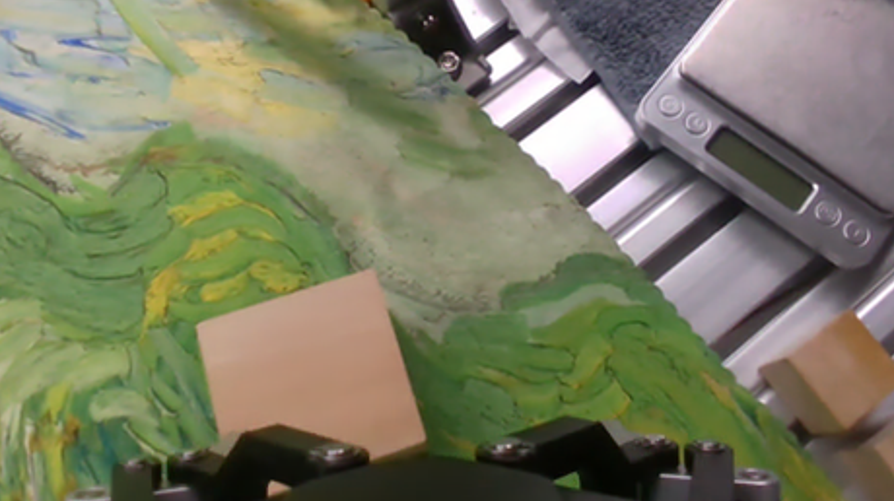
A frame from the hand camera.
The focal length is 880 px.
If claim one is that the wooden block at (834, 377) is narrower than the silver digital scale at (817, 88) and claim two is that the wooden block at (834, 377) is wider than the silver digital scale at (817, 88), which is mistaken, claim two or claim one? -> claim two
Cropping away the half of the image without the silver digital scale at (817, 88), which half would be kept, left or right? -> right
